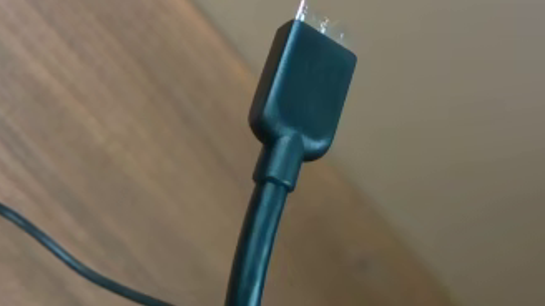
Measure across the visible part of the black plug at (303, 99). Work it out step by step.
True size ≈ 1.6 cm
Endpoints: (259, 84), (341, 112)
Size in pixels = sqrt((341 - 259)^2 + (112 - 84)^2) = 87 px
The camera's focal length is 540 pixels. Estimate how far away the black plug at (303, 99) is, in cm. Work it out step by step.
Distance from the camera = focal length * true size / size in pixels = 540 * 1.6 / 87 = 9.9 cm
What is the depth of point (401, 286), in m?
0.538
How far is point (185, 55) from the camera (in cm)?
46.8
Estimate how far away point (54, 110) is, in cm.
37.1
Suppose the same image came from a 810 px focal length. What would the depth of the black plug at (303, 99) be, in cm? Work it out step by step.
Distance from the camera = focal length * true size / size in pixels = 810 * 1.6 / 87 = 14.9 cm
